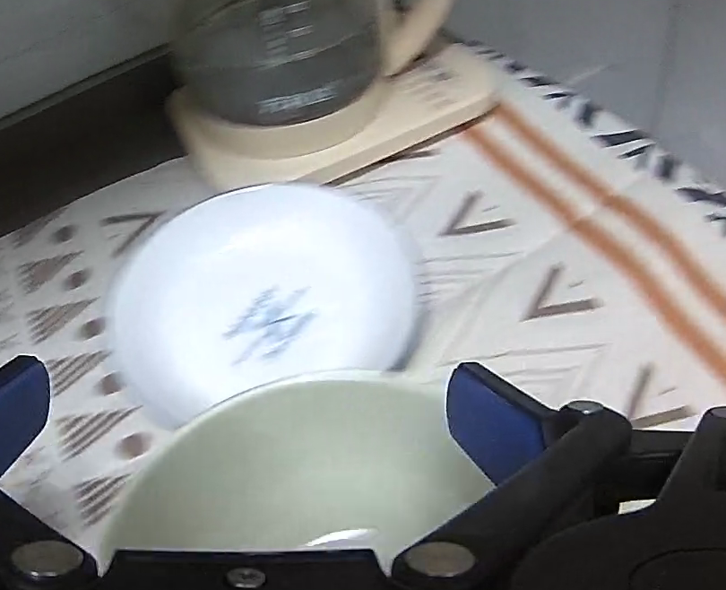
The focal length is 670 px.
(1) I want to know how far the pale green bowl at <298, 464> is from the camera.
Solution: Around 0.253 m
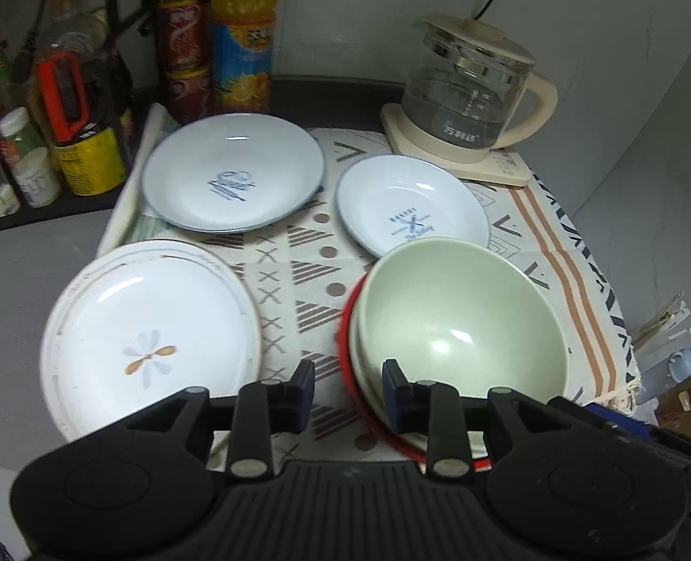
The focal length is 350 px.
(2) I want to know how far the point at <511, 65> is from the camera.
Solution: Around 0.308 m
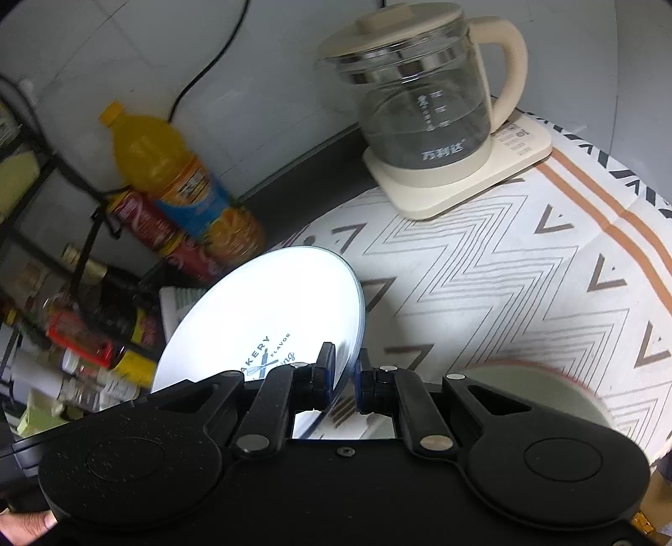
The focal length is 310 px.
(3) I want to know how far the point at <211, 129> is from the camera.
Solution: Around 0.356 m
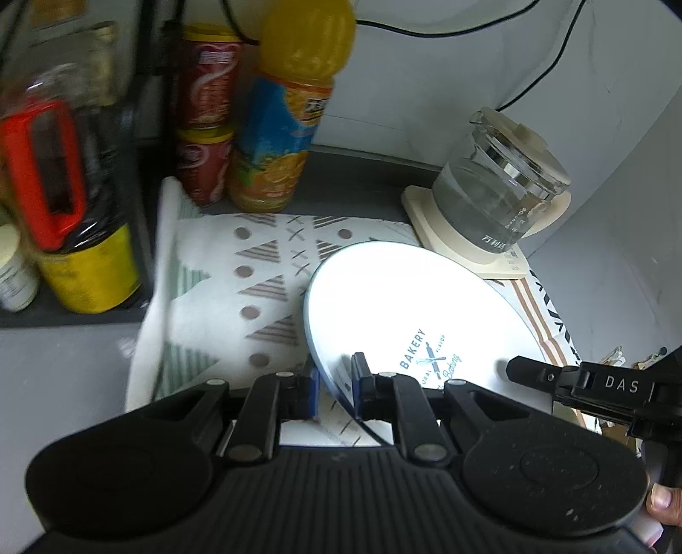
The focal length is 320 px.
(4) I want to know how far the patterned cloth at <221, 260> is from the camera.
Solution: Around 0.302 m
